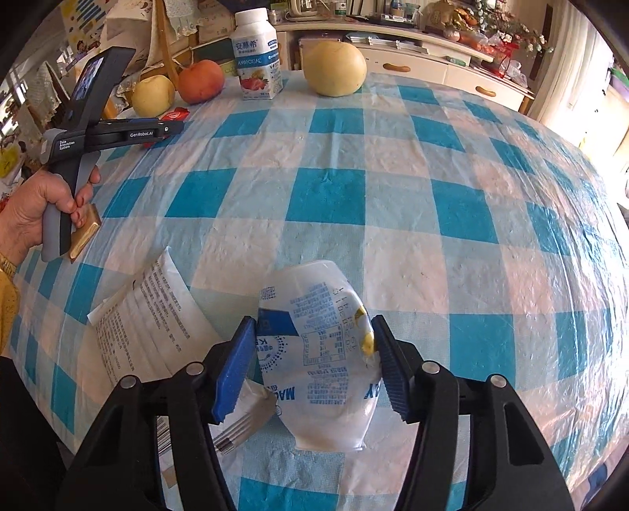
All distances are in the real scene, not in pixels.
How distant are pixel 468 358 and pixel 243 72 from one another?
373 millimetres

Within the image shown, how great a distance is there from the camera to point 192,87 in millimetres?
256

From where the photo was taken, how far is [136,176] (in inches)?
8.41

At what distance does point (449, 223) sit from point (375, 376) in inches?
4.98

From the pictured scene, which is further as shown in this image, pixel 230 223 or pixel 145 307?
pixel 230 223

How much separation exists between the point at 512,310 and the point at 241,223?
0.672 feet

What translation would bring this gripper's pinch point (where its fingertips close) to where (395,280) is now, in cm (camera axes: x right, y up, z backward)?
(4.7, 2.4, -1.3)

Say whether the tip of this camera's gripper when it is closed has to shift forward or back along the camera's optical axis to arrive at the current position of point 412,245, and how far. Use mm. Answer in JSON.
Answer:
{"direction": "forward", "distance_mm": 23}

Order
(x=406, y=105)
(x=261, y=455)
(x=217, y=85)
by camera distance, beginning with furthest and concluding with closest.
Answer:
(x=217, y=85) → (x=406, y=105) → (x=261, y=455)

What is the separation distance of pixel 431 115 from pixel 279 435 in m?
0.342

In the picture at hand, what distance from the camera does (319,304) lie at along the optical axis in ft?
0.348

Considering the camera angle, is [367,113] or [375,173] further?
[367,113]

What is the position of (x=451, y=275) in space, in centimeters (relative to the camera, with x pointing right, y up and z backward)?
(8.9, -1.0, -14.1)

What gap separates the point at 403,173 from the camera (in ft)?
0.602

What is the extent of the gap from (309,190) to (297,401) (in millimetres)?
143

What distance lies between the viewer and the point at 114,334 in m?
0.111

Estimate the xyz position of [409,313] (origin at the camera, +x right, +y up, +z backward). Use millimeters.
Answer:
(54, -31, -132)

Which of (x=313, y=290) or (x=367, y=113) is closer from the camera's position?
(x=313, y=290)

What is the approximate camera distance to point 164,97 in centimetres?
26.8

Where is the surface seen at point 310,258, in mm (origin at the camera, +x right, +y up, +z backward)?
(-3, 1, -152)

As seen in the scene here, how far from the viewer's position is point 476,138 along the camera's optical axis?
0.215 meters

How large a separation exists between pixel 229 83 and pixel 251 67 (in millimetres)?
136

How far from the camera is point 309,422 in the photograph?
90 millimetres

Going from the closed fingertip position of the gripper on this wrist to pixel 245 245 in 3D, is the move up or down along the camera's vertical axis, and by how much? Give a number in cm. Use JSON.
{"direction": "up", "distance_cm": 4.7}

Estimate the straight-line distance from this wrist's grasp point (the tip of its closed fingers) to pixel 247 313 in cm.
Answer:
4.3

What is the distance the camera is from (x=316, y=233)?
0.527ft

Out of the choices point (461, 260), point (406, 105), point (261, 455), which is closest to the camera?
point (261, 455)
